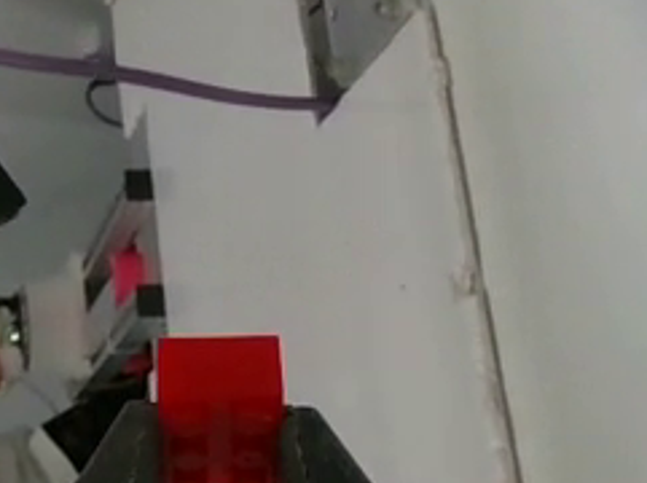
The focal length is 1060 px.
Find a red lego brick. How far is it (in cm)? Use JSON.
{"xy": [218, 385], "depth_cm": 13.1}
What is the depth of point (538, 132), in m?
0.39
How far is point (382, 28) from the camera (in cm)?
48.4
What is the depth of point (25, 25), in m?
1.35
